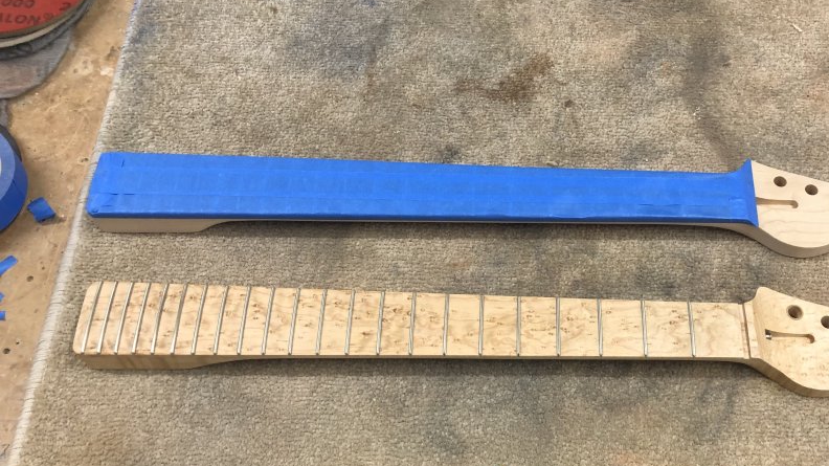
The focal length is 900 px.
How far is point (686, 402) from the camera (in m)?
0.614
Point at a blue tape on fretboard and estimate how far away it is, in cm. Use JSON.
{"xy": [411, 189], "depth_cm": 65.4}
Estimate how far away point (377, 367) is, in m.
0.618
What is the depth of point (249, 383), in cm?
60.8
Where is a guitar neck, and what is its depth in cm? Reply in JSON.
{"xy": [519, 331], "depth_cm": 60.7}
